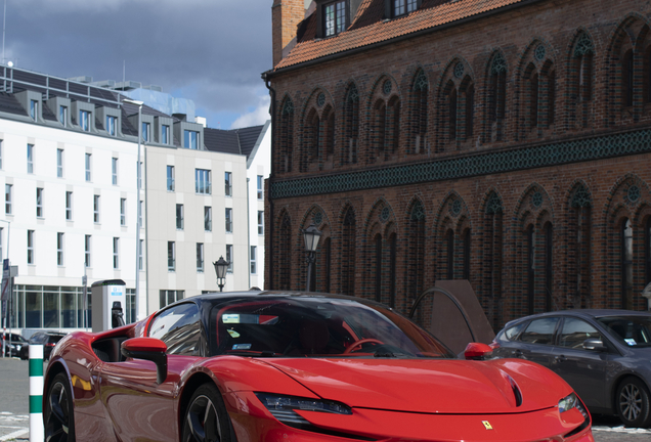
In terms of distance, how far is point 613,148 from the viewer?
25.2 meters

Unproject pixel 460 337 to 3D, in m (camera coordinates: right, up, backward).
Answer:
(2.71, -2.34, -20.25)

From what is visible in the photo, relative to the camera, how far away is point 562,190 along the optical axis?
2636 cm

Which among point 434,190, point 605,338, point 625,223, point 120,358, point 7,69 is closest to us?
point 120,358

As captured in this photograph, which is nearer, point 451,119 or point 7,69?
point 451,119

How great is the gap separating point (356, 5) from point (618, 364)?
25092 mm

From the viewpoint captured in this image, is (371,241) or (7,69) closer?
(371,241)

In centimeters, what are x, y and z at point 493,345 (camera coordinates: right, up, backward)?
(235, -174, -1405)

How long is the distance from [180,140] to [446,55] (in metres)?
44.7

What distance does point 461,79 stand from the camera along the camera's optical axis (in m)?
30.1

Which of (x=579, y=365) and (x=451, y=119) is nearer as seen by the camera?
(x=579, y=365)

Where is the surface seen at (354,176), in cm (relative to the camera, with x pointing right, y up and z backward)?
(98, 150, -3381)

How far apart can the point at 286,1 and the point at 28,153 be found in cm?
2908

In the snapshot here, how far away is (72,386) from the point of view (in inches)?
275

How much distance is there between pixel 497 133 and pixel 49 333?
25847 mm

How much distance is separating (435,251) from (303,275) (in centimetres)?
724

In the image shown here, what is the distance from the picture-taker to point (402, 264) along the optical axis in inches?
1261

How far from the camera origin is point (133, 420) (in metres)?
5.88

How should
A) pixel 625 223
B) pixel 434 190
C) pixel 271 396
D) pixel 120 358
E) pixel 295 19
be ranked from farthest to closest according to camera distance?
pixel 295 19 → pixel 434 190 → pixel 625 223 → pixel 120 358 → pixel 271 396

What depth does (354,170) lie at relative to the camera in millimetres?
33812

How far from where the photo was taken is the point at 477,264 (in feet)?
95.3

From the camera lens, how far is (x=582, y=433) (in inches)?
187

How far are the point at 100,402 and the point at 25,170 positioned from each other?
57.0 m
